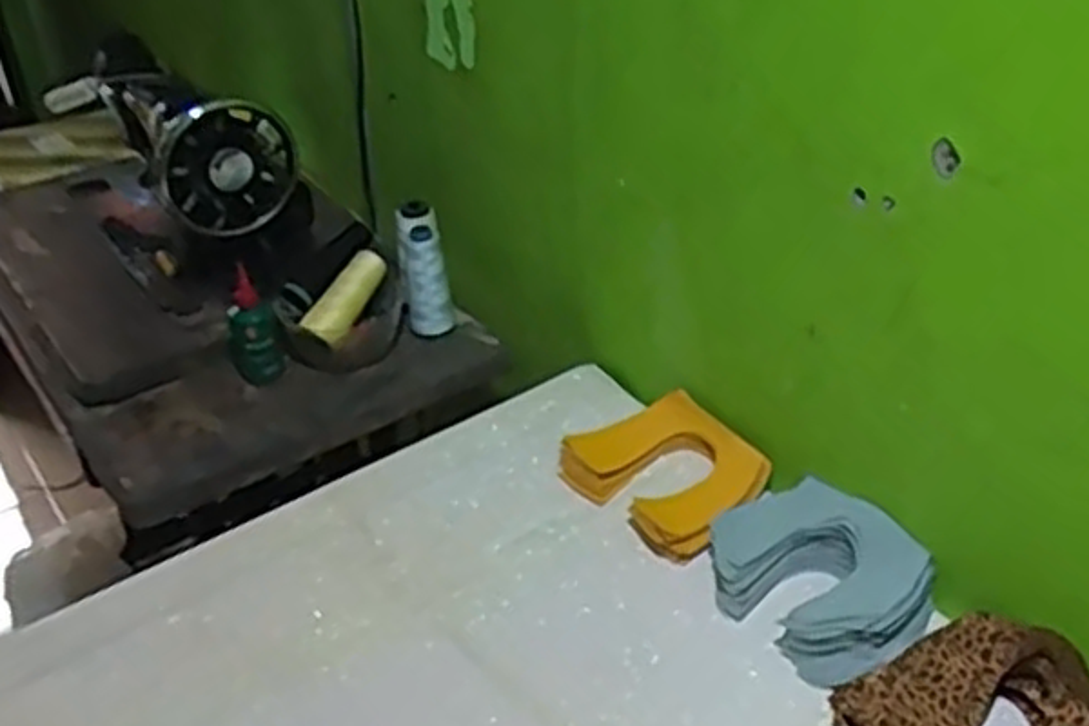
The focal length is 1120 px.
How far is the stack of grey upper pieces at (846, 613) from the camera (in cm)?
82.0
